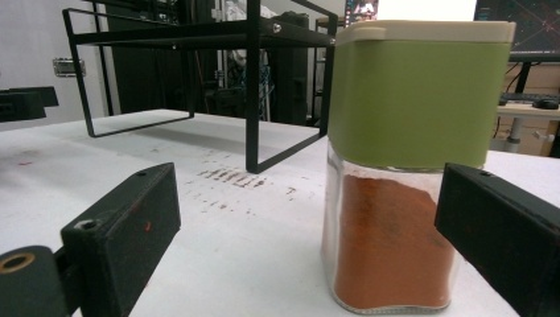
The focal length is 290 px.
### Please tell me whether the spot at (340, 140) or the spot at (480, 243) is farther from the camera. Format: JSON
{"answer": "spot at (340, 140)"}

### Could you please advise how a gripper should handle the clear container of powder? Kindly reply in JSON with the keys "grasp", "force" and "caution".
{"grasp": "close the jaws evenly on opposite sides of the clear body", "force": "gentle but firm", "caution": "keep it upright so the powder does not spill"}

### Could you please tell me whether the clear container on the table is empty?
No, it holds a reddish-brown powder.

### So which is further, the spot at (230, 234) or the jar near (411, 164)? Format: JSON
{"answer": "spot at (230, 234)"}

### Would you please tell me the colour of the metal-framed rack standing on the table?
The rack is black.

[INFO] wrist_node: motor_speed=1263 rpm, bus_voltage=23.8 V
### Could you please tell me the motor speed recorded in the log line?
1263 rpm

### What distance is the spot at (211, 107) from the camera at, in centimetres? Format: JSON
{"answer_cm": 199.7}

